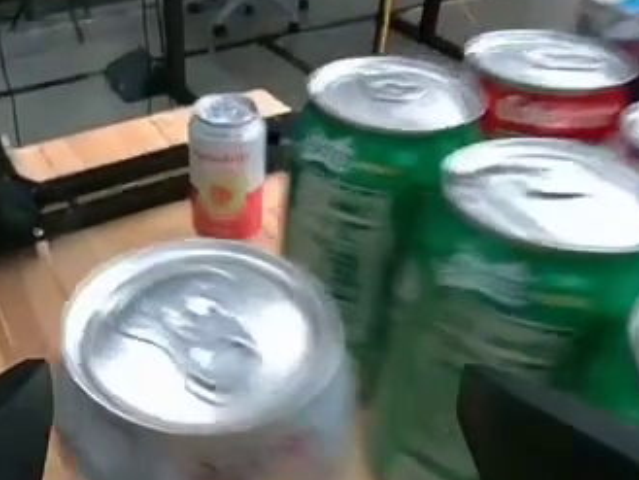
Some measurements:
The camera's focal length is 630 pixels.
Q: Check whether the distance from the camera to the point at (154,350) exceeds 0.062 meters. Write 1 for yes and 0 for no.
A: 1
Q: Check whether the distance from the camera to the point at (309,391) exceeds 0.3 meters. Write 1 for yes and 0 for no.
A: 0
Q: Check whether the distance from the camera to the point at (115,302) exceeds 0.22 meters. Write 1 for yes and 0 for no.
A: 0
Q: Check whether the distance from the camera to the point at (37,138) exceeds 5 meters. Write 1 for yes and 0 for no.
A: 0
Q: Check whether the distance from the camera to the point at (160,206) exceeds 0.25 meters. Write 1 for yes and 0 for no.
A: 1
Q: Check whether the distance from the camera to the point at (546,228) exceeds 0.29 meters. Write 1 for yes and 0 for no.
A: 0
